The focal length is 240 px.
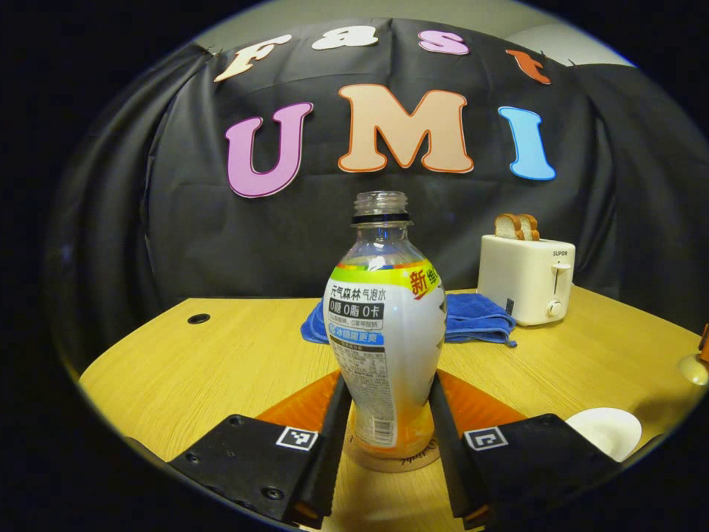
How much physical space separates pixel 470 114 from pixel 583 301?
69.3 centimetres

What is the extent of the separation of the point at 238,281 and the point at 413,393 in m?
0.634

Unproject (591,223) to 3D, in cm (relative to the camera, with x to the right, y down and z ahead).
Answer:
(85.5, -19.0, 52.2)

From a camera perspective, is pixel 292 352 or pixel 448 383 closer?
pixel 448 383

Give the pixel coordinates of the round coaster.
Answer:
(392,464)

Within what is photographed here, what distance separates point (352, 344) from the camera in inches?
3.56

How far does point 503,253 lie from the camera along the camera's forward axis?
1.204 feet

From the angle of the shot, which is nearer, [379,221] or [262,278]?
[379,221]

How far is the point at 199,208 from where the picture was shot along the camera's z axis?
0.556 metres

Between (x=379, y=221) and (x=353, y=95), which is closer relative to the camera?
(x=379, y=221)

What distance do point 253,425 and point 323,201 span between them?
57.4 cm

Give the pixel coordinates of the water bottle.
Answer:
(385,347)

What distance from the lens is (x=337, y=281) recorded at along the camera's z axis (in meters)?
0.097

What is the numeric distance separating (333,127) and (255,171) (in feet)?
0.812

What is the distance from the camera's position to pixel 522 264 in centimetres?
30.8

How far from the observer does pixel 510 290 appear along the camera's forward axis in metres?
0.338

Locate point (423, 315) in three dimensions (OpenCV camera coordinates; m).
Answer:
(0.026, 0.022, 0.086)

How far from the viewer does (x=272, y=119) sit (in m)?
0.532

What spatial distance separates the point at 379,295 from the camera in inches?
3.36
